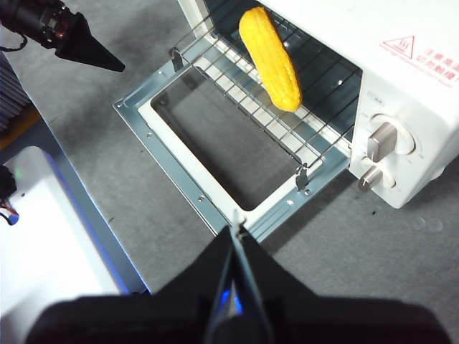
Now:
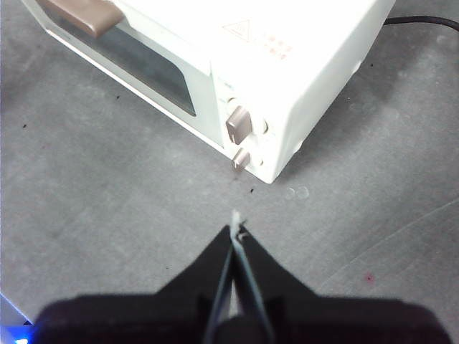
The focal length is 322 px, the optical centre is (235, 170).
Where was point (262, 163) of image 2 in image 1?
[394, 185]
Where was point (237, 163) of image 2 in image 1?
[366, 181]
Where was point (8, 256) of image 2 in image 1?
[142, 232]
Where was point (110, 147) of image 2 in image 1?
[236, 149]
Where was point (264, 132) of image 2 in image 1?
[409, 152]
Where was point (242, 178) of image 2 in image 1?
[364, 199]
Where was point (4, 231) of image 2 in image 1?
[142, 210]
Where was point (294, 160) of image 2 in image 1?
[428, 188]
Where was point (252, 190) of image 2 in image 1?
[373, 213]
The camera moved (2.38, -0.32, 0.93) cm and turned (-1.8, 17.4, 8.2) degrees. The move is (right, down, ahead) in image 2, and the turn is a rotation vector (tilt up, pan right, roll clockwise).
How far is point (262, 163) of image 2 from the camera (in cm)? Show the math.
Same point in image 1: (394, 185)
Lens distortion: small
With the camera's turn undone = (394, 185) rotated by (1.8, -17.4, -8.2) degrees = (285, 160)
Disparity in x = 285 - 262 = 23 px
Pixels from centre = 285 - 235 = 50 px
Depth = (focal length × move right - pixels from centre × move ahead) / disparity = (322 × 2.38 - 50 × 0.93) / 23 = (766.36 - 46.5) / 23 = 719.86 / 23 = 31.3 cm
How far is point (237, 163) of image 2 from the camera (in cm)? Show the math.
Same point in image 1: (366, 181)
Lens distortion: small
With the camera's turn undone = (366, 181) rotated by (1.8, -17.4, -8.2) degrees = (262, 160)
Disparity in x = 262 - 237 = 25 px
Pixels from centre = 262 - 235 = 27 px
Depth = (focal length × move right - pixels from centre × move ahead) / disparity = (322 × 2.38 - 27 × 0.93) / 25 = (766.36 - 25.11) / 25 = 741.25 / 25 = 29.6 cm
